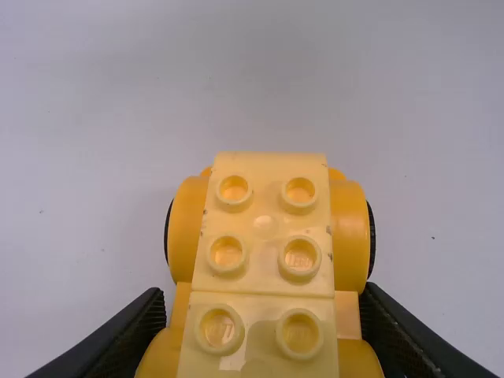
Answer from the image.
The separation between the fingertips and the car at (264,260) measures 3 cm.
